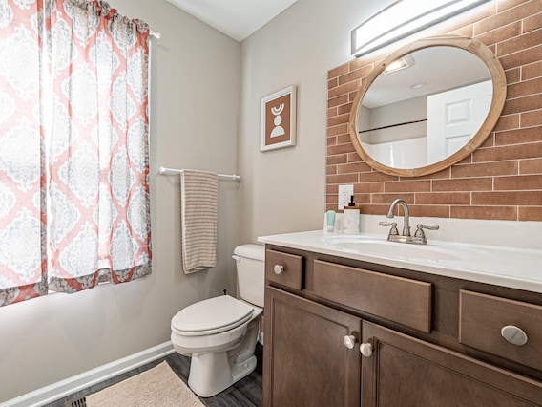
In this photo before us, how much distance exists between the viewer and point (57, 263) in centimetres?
126

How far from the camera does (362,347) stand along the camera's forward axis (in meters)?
0.80

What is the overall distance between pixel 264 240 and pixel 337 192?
59 cm

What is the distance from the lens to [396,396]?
73cm

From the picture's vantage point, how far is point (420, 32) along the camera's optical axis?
1.18 m

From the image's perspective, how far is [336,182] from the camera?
4.89ft

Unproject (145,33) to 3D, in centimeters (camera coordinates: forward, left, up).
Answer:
(157, 79, 107)

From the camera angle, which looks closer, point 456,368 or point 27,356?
point 456,368

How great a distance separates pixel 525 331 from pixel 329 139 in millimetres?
1185

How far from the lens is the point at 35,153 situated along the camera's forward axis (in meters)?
1.21

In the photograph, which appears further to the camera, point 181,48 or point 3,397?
point 181,48

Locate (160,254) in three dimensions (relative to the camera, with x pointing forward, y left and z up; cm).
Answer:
(171, 76, -35)

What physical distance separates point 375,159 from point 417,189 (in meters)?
0.25

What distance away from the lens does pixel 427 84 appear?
3.83ft

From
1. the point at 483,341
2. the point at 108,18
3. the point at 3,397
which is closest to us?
the point at 483,341

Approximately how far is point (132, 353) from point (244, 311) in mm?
812

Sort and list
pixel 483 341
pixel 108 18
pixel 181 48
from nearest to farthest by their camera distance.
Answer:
pixel 483 341 → pixel 108 18 → pixel 181 48

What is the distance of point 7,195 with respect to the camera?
44.7 inches

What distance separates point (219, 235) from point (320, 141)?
1076 millimetres

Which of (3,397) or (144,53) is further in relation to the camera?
(144,53)

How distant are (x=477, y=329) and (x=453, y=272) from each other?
5.1 inches

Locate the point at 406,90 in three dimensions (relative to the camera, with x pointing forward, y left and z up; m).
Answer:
(1.23, -0.64, 0.54)

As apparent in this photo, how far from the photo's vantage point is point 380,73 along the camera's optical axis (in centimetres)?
130
